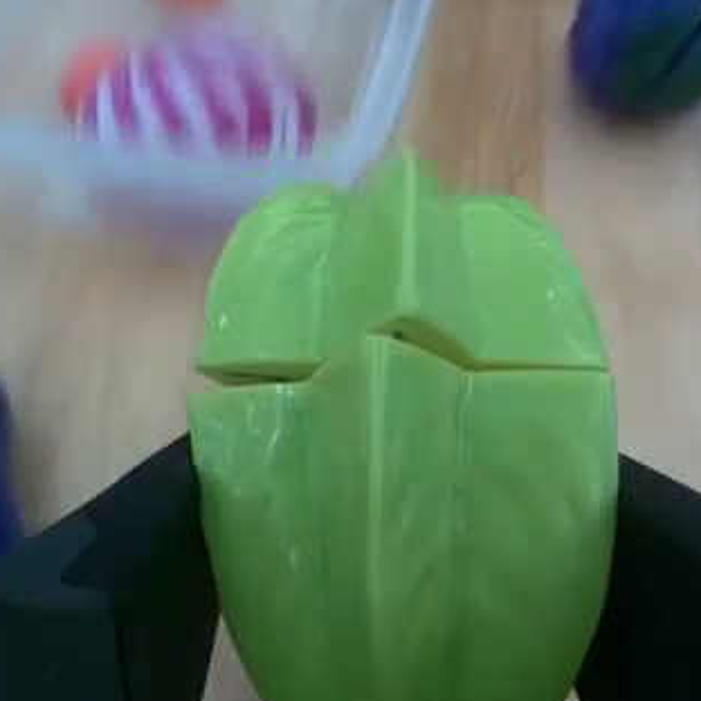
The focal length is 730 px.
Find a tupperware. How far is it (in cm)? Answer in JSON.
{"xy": [138, 75], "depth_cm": 17.3}
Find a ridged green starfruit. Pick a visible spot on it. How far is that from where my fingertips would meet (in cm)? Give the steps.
Where the fingertips would meet: pixel (369, 448), depth ≈ 11.0 cm
Ridged green starfruit: pixel (396, 437), depth ≈ 7.2 cm
Ahead = object depth - fingertip depth = 7.2 - 11.0 = -3.8 cm
Right of the fingertips ≈ -0.1 cm
Down from the fingertips ≈ -0.8 cm
Distance = √(ahead² + right² + down²) = √((-3.8)² + (-0.1)² + (-0.8)²) = 3.9 cm
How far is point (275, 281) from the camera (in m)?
0.09
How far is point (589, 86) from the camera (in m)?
0.21
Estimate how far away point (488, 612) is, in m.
0.07
